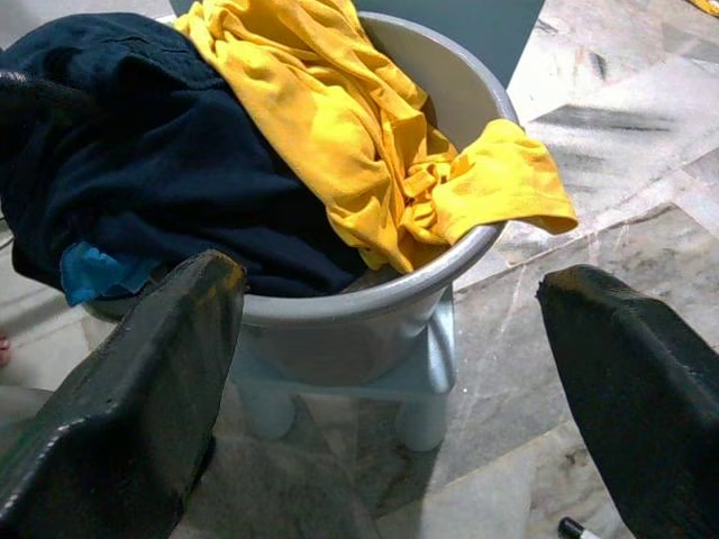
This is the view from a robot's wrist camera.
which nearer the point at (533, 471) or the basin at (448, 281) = basin at (448, 281)
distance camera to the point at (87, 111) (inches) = 10
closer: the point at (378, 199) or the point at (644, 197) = point at (378, 199)
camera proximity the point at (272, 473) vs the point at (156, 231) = point at (156, 231)
